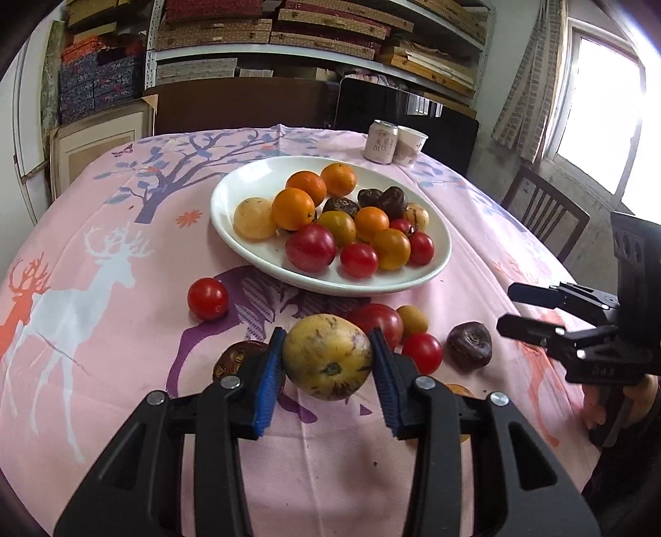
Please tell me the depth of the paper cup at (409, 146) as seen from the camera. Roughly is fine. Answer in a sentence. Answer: From the lens, the paper cup at (409, 146) is about 49 centimetres away.
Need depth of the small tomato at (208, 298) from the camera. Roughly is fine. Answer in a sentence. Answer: The small tomato at (208, 298) appears at a camera distance of 16 centimetres.
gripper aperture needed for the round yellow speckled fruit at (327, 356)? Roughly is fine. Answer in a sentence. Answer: A grasp on the round yellow speckled fruit at (327, 356) requires a jaw opening of about 4 centimetres.
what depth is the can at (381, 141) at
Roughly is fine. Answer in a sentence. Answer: The can at (381, 141) lies at roughly 47 centimetres from the camera.
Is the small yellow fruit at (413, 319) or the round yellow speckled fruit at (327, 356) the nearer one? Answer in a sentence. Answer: In the depth comparison of the small yellow fruit at (413, 319) and the round yellow speckled fruit at (327, 356), the closer one is the round yellow speckled fruit.
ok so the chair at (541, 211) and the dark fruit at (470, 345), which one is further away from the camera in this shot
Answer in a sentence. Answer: In terms of distance to the camera, between the chair at (541, 211) and the dark fruit at (470, 345) the larger belongs to the chair.
